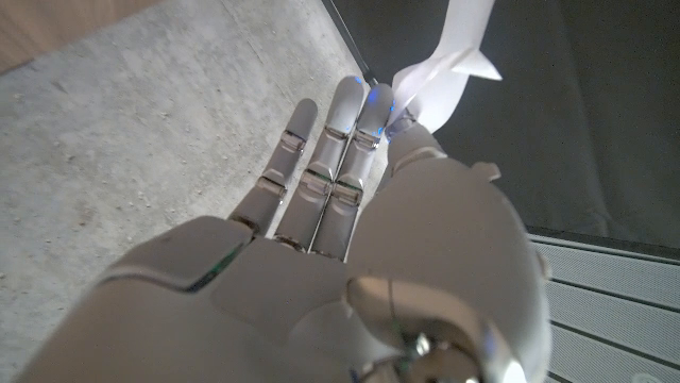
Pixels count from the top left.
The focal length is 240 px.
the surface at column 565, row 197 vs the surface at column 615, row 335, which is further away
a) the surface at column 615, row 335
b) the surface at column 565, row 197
a)
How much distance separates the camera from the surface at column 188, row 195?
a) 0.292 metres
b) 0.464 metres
b)
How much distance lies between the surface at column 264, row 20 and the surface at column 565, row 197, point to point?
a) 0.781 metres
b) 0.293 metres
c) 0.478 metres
a)
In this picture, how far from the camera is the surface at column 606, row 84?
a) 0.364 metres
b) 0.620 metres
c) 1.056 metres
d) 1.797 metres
a)
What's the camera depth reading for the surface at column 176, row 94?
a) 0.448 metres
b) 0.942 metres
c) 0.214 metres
a)
